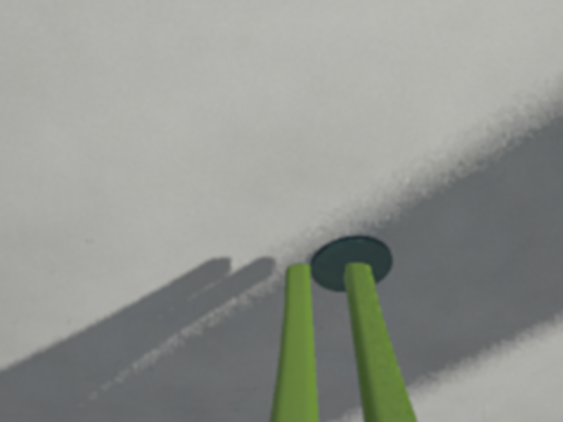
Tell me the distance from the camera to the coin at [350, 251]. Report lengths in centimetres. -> ~15.0 centimetres
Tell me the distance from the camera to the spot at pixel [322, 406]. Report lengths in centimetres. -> ~22.6 centimetres
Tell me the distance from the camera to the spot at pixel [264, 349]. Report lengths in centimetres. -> ~19.0 centimetres
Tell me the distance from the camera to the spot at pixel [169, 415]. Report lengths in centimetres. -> ~22.2 centimetres
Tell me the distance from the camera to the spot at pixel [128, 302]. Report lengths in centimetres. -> ~16.4 centimetres
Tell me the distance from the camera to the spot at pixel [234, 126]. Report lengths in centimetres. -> ~11.8 centimetres
